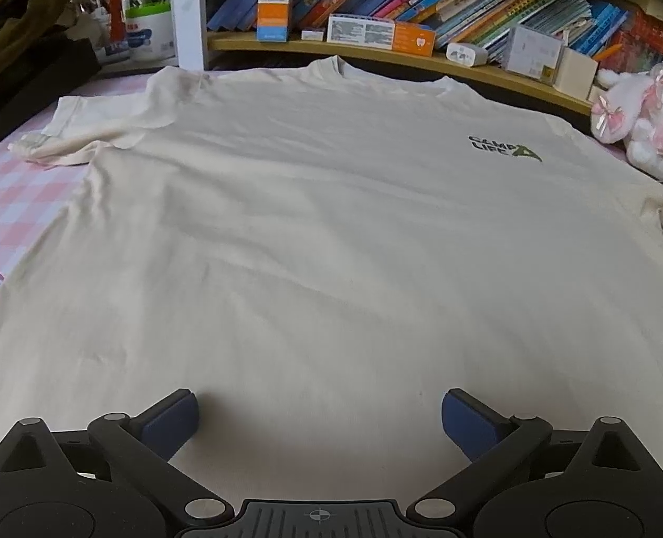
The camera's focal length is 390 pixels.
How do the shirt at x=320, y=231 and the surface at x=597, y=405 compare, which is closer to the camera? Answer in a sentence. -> The shirt at x=320, y=231 and the surface at x=597, y=405 differ in depth, and the closer of them is the surface at x=597, y=405.
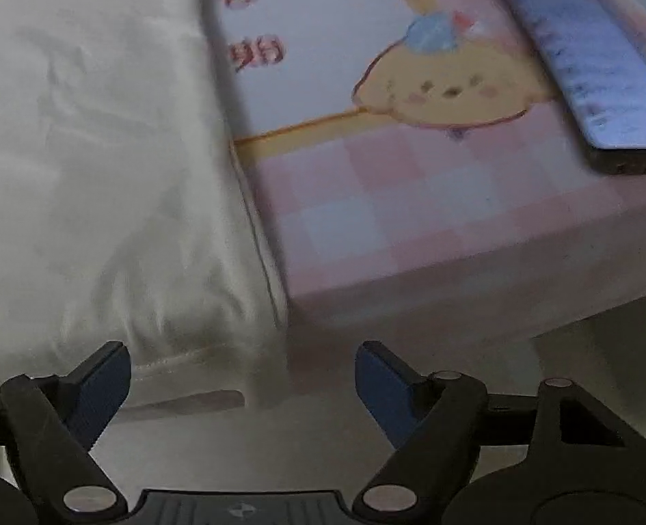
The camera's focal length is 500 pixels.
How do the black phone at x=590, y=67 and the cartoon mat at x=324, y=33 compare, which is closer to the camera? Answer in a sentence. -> The black phone at x=590, y=67 and the cartoon mat at x=324, y=33 differ in depth, and the closer of them is the black phone.
